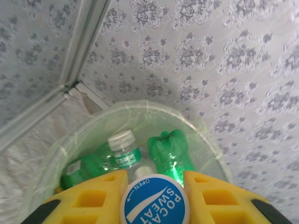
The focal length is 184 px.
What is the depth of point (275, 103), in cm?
33.7
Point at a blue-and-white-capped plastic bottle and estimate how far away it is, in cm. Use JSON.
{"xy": [155, 204], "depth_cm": 7.1}
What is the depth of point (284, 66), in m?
0.29
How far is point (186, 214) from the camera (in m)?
0.07
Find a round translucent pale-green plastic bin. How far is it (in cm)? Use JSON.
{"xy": [140, 106], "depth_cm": 24.8}
